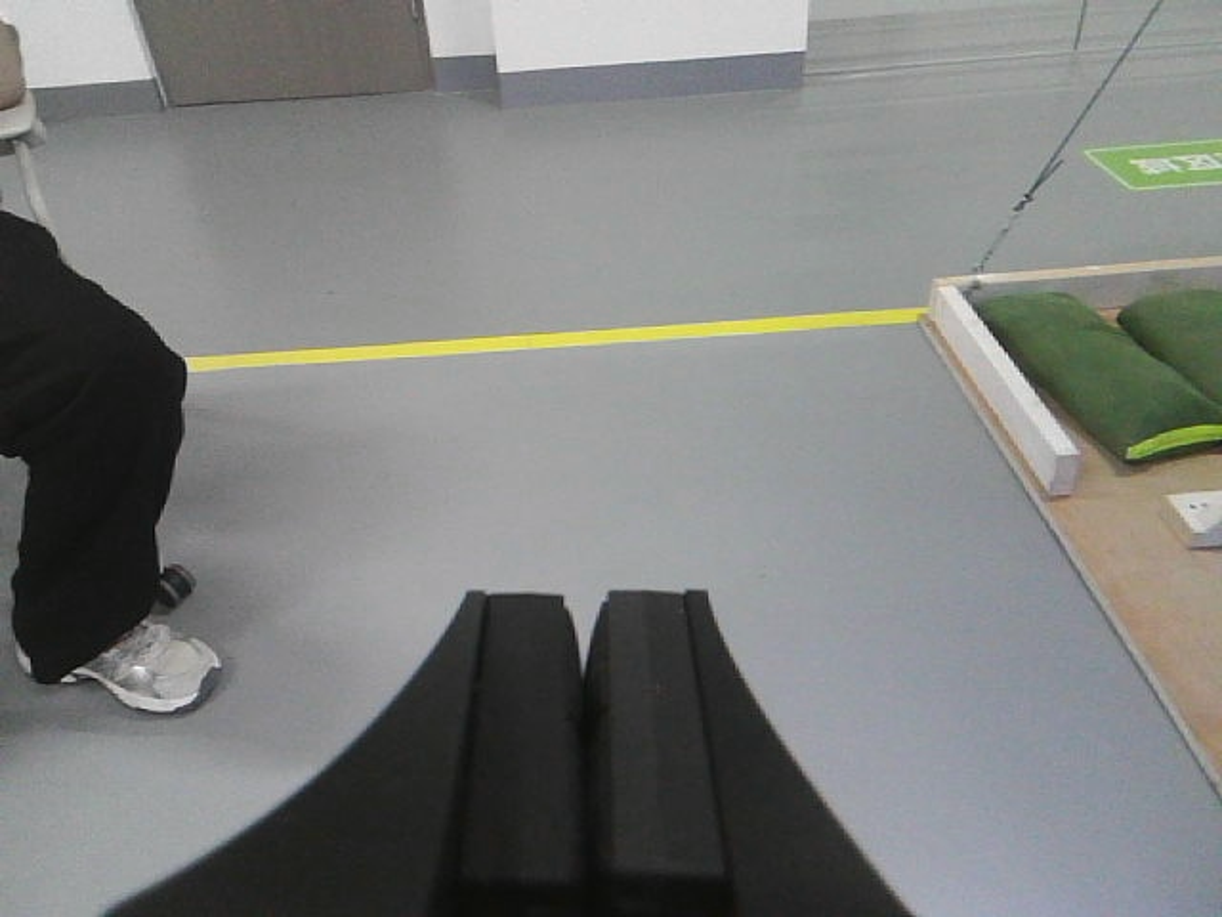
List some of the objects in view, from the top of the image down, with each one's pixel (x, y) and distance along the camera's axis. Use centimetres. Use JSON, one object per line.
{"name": "green floor sign", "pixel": [1179, 163], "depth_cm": 237.2}
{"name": "green cushion", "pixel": [1182, 329], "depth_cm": 158.9}
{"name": "green cushion", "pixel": [1133, 404], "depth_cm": 142.4}
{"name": "white wooden block", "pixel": [1047, 449], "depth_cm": 137.9}
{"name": "white wooden block", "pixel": [1196, 518], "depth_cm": 129.3}
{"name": "wooden board", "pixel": [1161, 597], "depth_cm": 123.0}
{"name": "white sneaker", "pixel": [153, 669], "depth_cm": 119.6}

